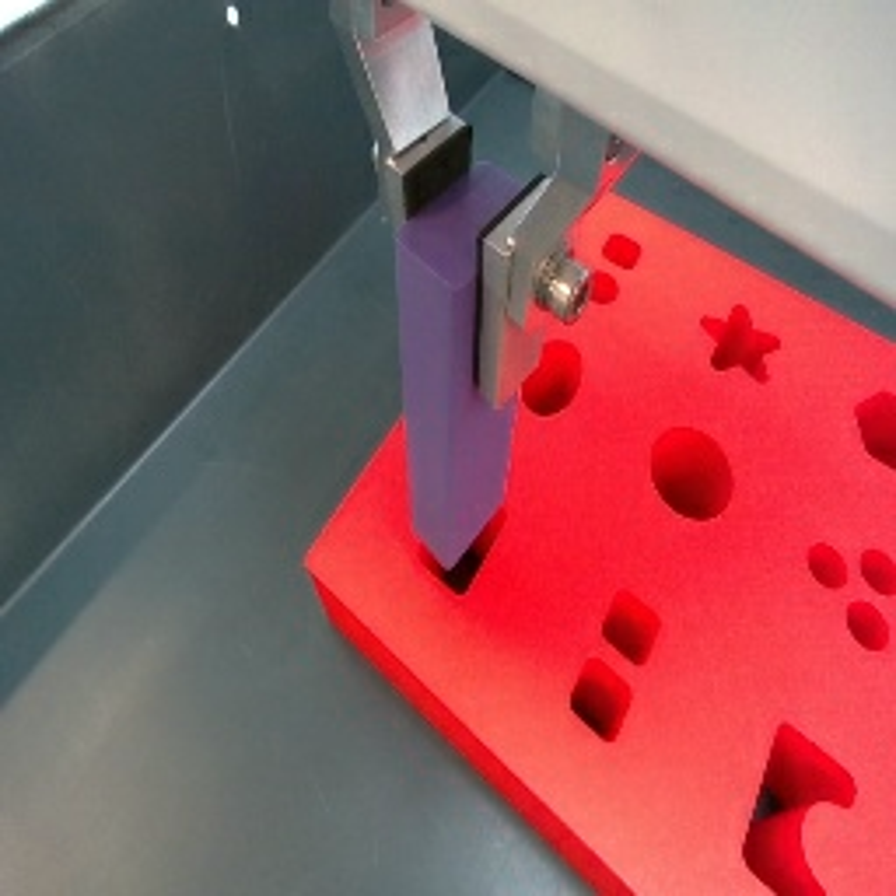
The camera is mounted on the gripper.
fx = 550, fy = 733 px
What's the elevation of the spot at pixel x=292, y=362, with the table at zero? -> 0.0 centimetres
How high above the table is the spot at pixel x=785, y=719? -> 4.9 centimetres
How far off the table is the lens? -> 25.4 centimetres
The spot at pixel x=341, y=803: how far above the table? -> 0.0 centimetres
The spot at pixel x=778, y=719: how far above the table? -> 4.9 centimetres
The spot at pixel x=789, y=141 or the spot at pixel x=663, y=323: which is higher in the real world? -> the spot at pixel x=789, y=141
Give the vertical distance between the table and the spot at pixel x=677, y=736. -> 4.9 centimetres
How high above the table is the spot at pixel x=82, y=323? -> 6.1 centimetres
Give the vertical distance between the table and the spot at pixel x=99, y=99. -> 11.6 centimetres
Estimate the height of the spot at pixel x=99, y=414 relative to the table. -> 2.9 centimetres
